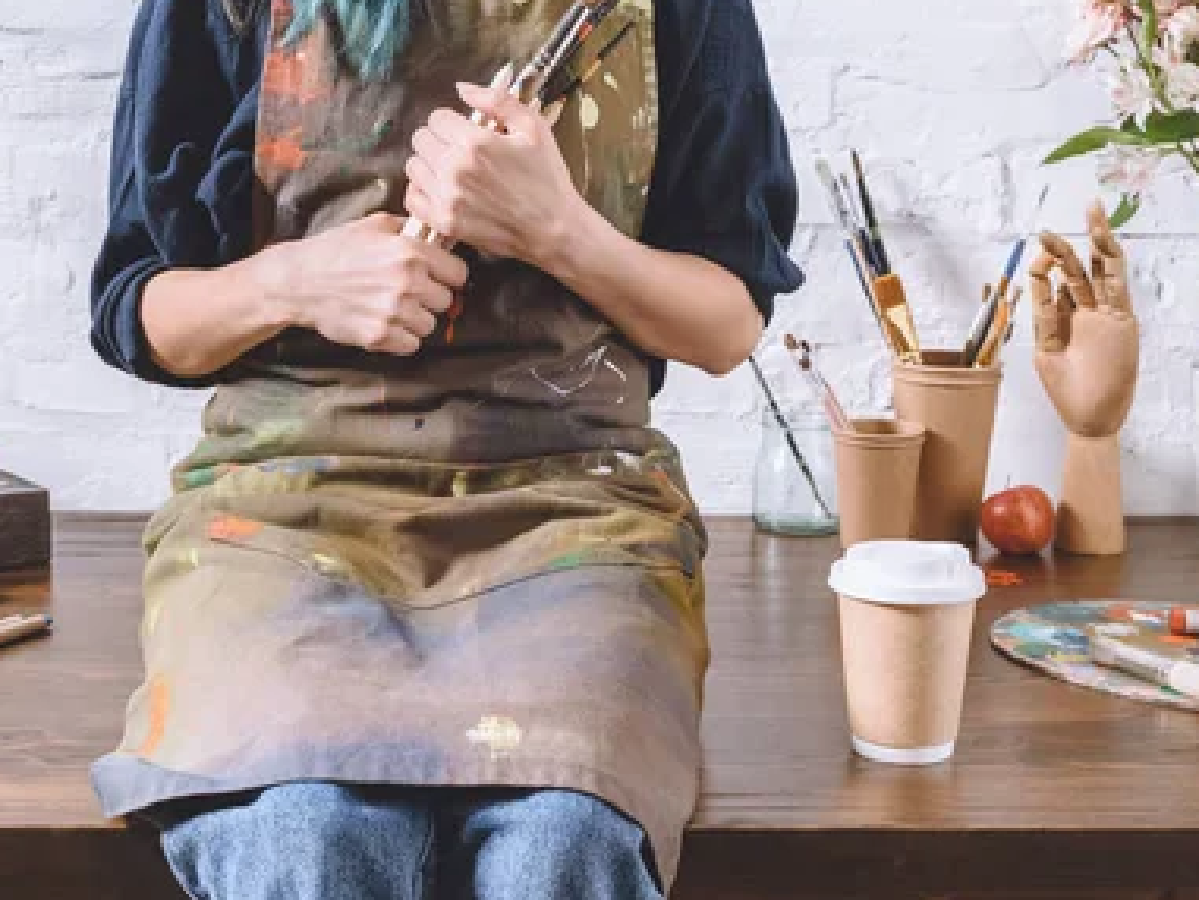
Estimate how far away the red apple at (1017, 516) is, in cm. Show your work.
Opposite edges: (979, 521), (1056, 521)
Real size across the line of sight: about 7.3 cm
Size in the image = 1056 - 979 = 77 px
Focal length: about 2240 px
Depth = focal length * real size / size in the image = 2240 * 7.3 / 77 = 212.4 cm
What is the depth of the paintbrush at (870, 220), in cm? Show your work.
Opposite edges: (849, 151), (883, 275)
Real size across the line of sight: about 12.5 cm
Size in the image = sqrt((883 - 849)^2 + (275 - 151)^2) = 129 px
Depth = focal length * real size / size in the image = 2240 * 12.5 / 129 = 217.1 cm
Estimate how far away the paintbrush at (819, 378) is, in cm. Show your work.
Opposite edges: (789, 333), (846, 430)
Real size across the line of sight: about 10.6 cm
Size in the image = sqrt((846 - 789)^2 + (430 - 333)^2) = 113 px
Depth = focal length * real size / size in the image = 2240 * 10.6 / 113 = 210.1 cm
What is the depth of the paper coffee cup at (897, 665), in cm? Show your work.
Opposite edges: (909, 539), (909, 765)
Real size across the line of sight: about 14.6 cm
Size in the image = 765 - 539 = 226 px
Depth = focal length * real size / size in the image = 2240 * 14.6 / 226 = 144.7 cm
